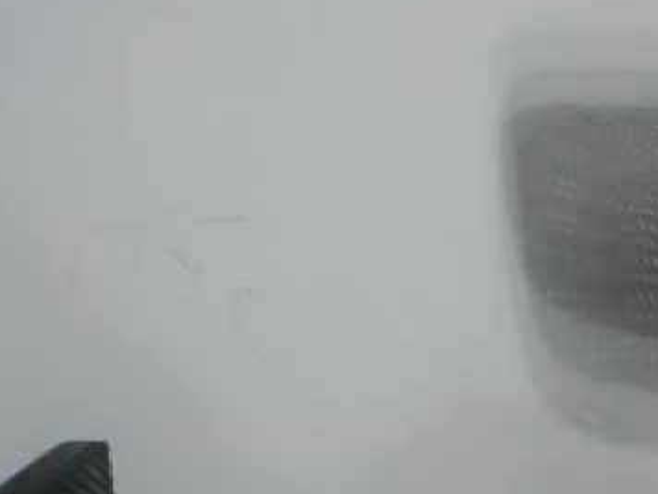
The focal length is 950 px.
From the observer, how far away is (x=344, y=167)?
0.49 m

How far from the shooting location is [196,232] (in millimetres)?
458

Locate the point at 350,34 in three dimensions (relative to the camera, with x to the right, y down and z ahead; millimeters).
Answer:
(13, -122, 556)

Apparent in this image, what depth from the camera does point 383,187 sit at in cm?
47.9

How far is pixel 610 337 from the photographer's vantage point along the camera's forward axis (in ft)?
1.38

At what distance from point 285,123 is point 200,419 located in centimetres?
18.0

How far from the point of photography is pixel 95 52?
0.54 meters

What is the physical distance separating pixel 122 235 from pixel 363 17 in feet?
0.67

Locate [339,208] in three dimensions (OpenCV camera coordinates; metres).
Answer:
(0.005, -0.019, 0.469)

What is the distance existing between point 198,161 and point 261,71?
7.6 cm

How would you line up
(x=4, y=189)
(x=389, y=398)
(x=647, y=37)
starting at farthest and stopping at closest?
1. (x=647, y=37)
2. (x=4, y=189)
3. (x=389, y=398)

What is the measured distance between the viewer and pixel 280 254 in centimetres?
44.9

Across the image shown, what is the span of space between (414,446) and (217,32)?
280 mm

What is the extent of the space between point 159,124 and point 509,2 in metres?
0.23

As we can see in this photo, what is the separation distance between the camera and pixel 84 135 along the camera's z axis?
0.50 m

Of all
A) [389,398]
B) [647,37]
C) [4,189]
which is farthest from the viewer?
[647,37]

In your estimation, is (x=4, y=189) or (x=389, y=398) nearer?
(x=389, y=398)

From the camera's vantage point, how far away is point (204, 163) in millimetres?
487

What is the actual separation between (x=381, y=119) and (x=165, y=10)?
0.15 metres

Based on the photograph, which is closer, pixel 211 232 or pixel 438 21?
pixel 211 232

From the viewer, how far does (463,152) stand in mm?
496

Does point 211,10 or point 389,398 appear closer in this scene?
point 389,398

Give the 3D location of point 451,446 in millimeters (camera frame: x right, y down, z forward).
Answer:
(50, 82, 385)
